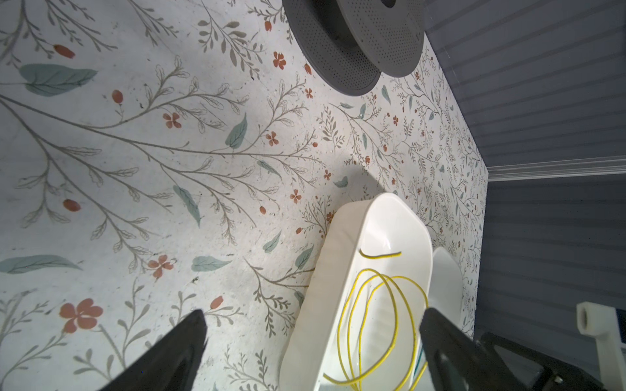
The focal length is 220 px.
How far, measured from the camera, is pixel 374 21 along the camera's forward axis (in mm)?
231

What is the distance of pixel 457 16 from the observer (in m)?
0.465

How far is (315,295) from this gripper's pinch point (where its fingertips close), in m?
0.141

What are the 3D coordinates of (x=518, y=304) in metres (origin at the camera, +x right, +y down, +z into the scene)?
(0.612, 0.302, 0.653)

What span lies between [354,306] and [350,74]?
292mm

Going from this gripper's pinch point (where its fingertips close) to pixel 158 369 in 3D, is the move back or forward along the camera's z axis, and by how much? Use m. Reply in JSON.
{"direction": "back", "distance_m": 0.028}

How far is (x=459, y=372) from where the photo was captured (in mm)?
71

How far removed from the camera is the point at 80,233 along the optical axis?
0.137 metres

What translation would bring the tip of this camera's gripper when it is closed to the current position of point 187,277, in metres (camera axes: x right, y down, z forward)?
(-0.099, 0.010, 0.081)

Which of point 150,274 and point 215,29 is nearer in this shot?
point 150,274

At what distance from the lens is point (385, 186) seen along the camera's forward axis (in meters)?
0.361

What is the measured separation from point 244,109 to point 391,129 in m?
0.260

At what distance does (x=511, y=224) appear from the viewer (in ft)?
2.437

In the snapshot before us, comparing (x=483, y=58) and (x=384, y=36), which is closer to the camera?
(x=384, y=36)

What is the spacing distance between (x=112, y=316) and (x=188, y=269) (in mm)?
49

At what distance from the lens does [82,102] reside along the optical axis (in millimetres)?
138

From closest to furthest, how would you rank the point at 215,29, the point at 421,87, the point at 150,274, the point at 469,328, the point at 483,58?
the point at 150,274, the point at 215,29, the point at 421,87, the point at 483,58, the point at 469,328

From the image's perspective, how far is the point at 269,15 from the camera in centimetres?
22.6

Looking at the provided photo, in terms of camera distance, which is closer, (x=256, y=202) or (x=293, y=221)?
(x=256, y=202)

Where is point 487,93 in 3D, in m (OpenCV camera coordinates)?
(0.465, -0.257, 0.588)

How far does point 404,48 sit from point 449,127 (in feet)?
1.170

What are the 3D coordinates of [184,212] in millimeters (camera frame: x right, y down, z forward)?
(-102, 12, 174)

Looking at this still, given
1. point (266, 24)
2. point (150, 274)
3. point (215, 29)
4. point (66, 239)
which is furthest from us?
point (266, 24)

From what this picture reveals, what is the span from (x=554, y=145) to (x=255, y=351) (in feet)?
3.083

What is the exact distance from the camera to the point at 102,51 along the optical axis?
145 mm

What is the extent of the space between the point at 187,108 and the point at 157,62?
3.4cm

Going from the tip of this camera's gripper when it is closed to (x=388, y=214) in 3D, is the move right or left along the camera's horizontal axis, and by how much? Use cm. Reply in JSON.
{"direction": "right", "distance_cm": 9.8}
